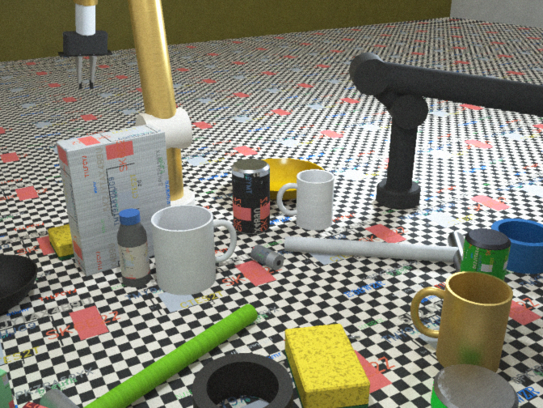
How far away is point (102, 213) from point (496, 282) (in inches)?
21.96

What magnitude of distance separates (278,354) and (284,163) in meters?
0.607

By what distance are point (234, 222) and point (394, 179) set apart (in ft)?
1.053

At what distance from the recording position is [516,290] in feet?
2.811

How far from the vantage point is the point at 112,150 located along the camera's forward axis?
0.843m

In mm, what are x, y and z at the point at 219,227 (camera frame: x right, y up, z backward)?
(-95, -43, -1042)

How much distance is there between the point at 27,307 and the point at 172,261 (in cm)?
21.9

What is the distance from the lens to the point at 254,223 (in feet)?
3.293

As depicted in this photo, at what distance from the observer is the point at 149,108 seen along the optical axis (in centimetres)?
100.2

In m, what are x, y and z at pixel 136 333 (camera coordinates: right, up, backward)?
(-0.180, -0.172, -0.756)

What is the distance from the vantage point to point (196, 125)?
164.0 cm

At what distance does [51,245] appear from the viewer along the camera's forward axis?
0.977 m

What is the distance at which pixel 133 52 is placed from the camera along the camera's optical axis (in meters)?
2.788

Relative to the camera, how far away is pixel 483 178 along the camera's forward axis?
49.46 inches

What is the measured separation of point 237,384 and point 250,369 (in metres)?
0.027

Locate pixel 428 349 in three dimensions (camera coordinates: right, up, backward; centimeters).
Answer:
(19.7, -18.2, -73.2)

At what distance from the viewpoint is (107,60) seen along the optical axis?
8.521 ft

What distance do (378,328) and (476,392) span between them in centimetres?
17.6
